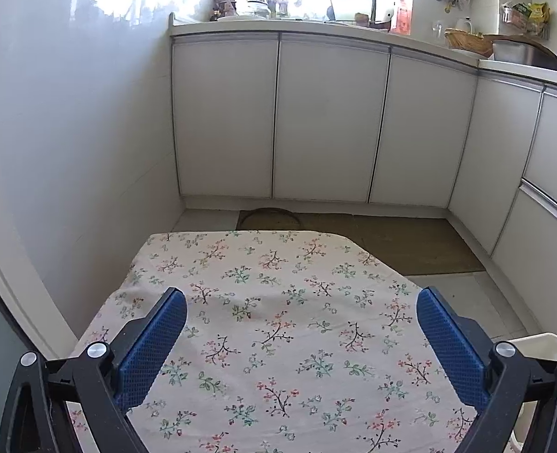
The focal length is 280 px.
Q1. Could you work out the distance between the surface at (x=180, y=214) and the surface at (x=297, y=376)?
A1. approx. 98.1 cm

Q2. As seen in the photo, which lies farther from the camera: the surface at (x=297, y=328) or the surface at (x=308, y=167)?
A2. the surface at (x=308, y=167)

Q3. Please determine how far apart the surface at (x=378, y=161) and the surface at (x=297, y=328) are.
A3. approx. 84.1 cm

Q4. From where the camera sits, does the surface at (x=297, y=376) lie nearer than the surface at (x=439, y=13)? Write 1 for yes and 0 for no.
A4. 1

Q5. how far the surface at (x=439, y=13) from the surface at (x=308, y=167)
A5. approx. 125.4 cm

